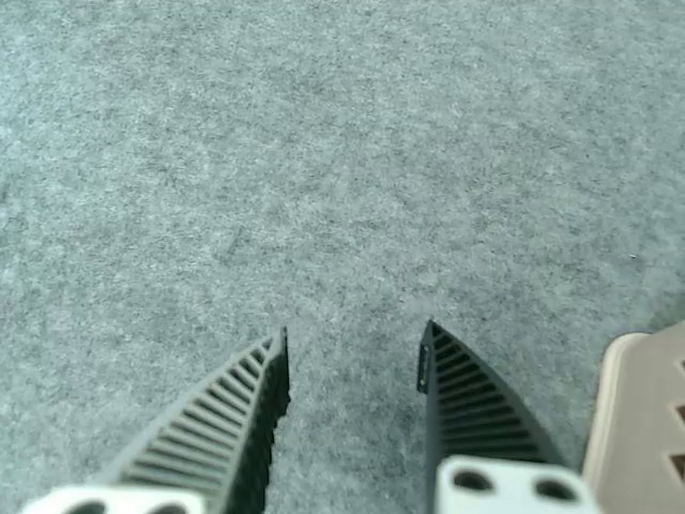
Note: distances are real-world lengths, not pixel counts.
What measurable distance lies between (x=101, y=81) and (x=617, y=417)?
0.811 ft

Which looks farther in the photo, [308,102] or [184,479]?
[308,102]

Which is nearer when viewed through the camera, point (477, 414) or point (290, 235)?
point (477, 414)

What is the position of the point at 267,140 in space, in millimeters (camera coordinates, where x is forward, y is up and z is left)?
(208, 48, 28)

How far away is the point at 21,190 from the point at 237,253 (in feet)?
0.290

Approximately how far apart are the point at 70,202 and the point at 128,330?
0.057 m

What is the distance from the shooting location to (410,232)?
199mm

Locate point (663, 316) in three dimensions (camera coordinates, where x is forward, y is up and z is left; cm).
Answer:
(19.7, -2.6, -13.3)

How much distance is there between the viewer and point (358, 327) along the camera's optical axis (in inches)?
7.31

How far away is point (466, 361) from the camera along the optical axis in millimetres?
118

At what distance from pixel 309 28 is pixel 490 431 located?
20.1 centimetres

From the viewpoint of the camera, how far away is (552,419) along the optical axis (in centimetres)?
18.3

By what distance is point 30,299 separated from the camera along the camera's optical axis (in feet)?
0.587

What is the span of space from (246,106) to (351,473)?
15.4cm

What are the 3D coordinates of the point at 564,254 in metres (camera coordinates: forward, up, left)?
(0.202, -0.001, -0.096)

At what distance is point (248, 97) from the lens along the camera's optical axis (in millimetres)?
215

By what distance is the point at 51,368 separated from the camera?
17.3 cm

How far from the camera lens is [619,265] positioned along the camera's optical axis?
20.3 centimetres

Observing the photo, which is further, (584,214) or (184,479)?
(584,214)

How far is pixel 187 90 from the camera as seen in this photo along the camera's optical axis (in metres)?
0.214

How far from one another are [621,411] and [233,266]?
154mm
